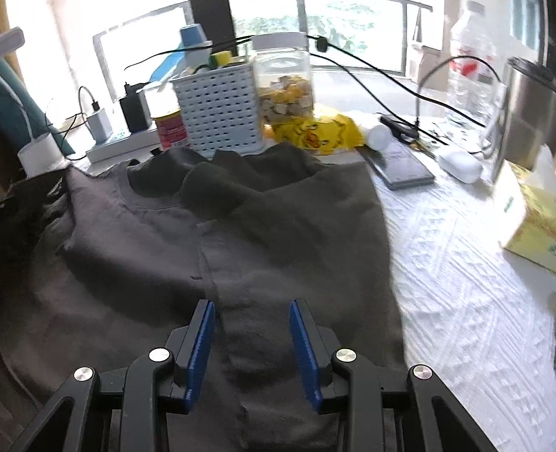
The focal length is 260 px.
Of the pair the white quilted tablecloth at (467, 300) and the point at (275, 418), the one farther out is the white quilted tablecloth at (467, 300).
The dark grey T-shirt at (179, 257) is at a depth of 20.4 centimetres.
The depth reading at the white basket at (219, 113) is 28.5 centimetres.
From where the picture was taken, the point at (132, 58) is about 143.4 centimetres away.
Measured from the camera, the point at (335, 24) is 143.6 centimetres away.
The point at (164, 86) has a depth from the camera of 31.7 centimetres.
